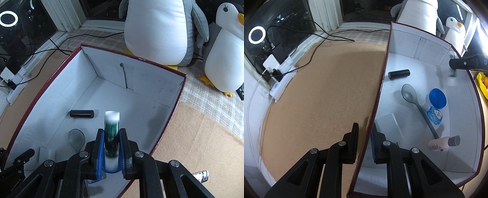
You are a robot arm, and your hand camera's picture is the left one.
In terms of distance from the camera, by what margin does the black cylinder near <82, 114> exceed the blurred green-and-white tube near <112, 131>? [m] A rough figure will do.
0.11m
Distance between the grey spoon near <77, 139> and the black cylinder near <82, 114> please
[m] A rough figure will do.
0.05m
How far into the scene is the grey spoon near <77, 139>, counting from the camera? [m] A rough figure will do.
0.20m
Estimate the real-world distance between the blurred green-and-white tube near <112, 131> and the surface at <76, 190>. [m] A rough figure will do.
0.07m
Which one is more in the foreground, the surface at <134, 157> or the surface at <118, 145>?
The surface at <134, 157>
